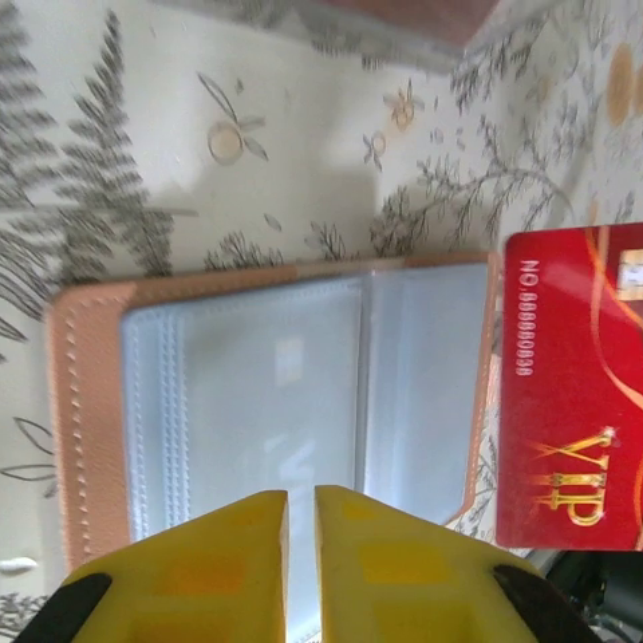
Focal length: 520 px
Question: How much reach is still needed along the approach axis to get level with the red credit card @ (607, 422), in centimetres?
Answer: 2.7 centimetres.

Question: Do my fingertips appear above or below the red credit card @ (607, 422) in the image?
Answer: Below.

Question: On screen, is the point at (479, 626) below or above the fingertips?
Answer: Below.

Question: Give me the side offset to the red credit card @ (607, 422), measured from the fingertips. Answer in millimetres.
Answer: 70 millimetres to the right.

